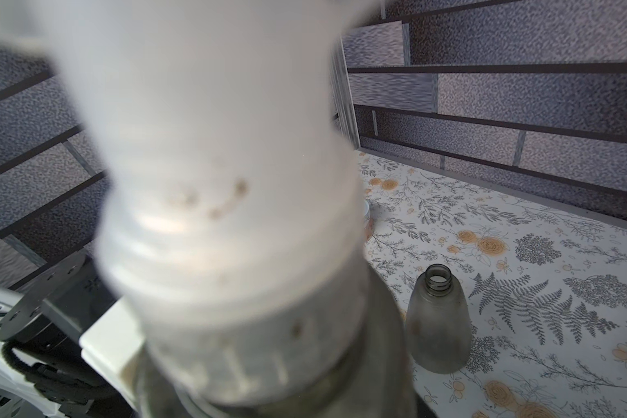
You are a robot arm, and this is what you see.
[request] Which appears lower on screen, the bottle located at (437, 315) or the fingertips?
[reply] the fingertips
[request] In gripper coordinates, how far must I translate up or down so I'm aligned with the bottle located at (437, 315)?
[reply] 5.2 inches down
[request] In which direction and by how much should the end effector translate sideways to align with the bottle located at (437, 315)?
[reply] 6.3 inches right
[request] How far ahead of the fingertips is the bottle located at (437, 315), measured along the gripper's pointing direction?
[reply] 6.9 inches
